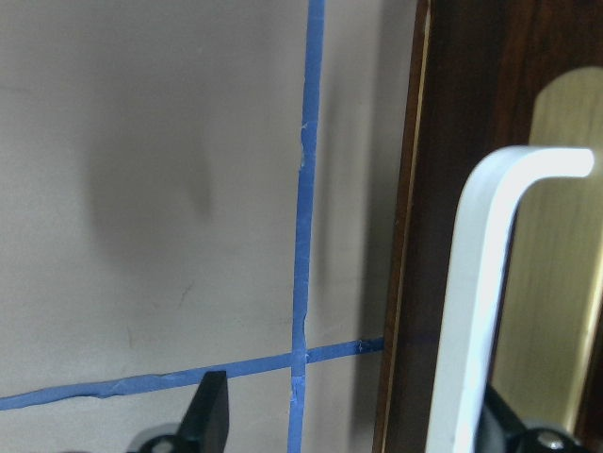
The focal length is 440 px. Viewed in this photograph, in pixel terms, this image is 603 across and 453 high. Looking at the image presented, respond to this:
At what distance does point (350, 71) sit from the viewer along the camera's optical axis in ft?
0.834

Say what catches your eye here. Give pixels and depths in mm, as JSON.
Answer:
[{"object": "white handle", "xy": [472, 282], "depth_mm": 132}]

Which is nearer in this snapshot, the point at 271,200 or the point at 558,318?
the point at 558,318

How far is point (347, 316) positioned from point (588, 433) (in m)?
0.161

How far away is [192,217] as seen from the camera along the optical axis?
9.42 inches

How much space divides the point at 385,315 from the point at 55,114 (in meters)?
0.228

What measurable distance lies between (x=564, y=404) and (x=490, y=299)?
0.051 metres

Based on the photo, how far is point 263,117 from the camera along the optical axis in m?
0.241

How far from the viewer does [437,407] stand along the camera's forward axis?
0.462ft

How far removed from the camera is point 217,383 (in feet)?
0.456

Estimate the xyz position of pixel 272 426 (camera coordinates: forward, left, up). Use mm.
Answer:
(289, 21, -131)

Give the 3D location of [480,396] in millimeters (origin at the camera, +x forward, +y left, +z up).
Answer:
(128, -51, -49)

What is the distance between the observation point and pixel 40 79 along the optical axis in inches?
7.87

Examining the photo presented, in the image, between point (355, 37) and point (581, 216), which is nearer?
point (581, 216)

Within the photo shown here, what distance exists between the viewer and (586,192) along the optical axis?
138mm

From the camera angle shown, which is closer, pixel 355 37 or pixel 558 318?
pixel 558 318

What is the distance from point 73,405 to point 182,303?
0.079 metres

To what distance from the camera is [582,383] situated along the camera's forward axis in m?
0.141
